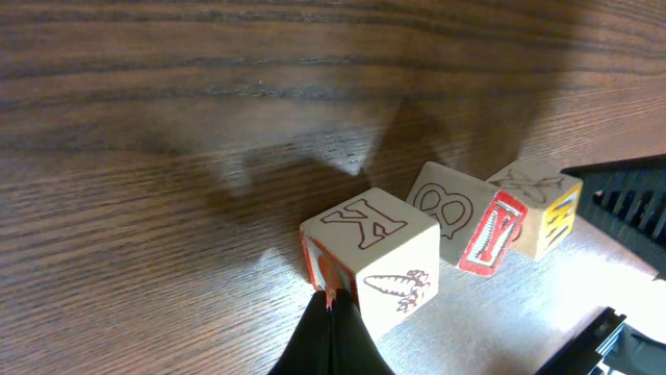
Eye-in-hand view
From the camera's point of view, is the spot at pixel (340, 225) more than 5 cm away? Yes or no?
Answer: Yes
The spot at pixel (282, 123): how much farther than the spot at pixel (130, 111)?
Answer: 2.0 cm
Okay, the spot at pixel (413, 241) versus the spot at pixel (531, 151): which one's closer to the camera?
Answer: The spot at pixel (413, 241)
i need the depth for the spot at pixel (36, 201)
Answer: 6.6 cm
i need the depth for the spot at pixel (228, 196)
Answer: 8.9 cm
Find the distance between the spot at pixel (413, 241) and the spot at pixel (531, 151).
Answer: 12.0 cm
